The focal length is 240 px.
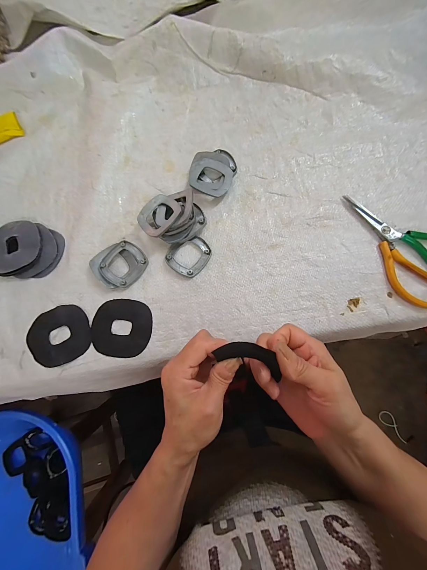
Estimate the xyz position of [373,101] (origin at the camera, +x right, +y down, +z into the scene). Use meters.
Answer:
(0.267, -0.307, 0.393)

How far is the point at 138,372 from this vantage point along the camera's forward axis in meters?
0.329

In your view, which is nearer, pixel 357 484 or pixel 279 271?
pixel 357 484

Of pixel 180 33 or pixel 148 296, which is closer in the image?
pixel 148 296

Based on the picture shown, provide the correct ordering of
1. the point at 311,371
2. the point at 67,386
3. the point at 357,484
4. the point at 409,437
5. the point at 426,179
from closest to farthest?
the point at 311,371
the point at 357,484
the point at 67,386
the point at 426,179
the point at 409,437

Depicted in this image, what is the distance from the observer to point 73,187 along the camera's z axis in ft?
1.247

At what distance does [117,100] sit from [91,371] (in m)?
0.437

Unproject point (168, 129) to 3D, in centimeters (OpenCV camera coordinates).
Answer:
(-7.6, -26.4, 40.0)

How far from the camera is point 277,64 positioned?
1.307ft

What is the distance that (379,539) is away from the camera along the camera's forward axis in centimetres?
18.7

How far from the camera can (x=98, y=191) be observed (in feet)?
1.205

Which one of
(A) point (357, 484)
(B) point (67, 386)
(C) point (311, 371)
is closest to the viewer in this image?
(C) point (311, 371)

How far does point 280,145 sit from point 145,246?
0.273 metres

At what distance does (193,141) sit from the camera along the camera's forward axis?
1.298ft

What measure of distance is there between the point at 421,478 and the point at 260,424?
0.193m

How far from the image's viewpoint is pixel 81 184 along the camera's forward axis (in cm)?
37.8

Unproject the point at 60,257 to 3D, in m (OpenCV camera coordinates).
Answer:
(-0.228, -0.040, 0.350)

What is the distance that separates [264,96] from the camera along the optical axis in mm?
411

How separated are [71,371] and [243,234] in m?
0.306

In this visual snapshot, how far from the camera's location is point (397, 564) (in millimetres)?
173

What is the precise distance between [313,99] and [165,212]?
1.083 ft

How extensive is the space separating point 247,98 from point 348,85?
167mm

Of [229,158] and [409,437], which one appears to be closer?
[229,158]
